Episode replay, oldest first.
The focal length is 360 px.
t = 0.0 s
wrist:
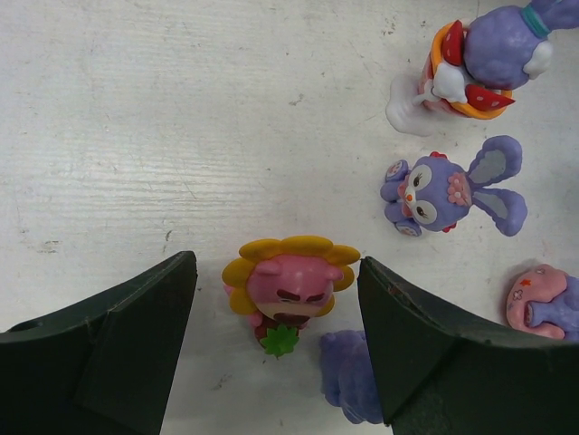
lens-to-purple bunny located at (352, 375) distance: 148 millimeters.
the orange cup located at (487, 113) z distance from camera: 174 millimeters.
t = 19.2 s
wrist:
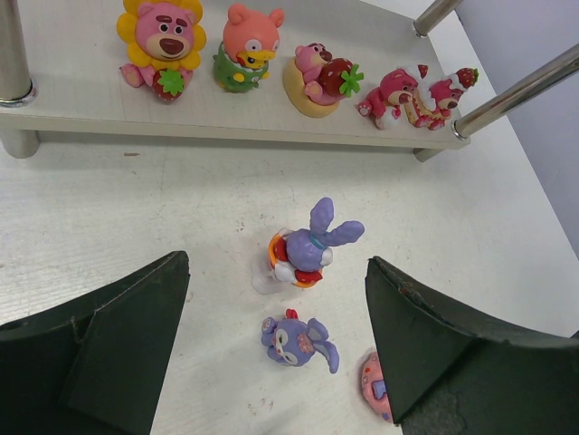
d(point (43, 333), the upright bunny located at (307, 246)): 206 millimeters.
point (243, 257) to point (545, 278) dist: 515 millimeters.
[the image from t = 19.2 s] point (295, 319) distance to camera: 278 millimeters.
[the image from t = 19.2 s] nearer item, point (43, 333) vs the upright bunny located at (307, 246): Point (43, 333).
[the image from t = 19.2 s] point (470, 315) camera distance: 83 millimeters.
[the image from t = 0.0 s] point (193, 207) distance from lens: 182 millimeters.
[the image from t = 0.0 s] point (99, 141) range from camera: 173 millimeters.
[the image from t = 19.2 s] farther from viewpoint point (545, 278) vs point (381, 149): Point (545, 278).
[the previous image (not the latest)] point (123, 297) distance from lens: 94 millimeters.
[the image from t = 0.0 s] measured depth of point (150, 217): 177 millimeters.
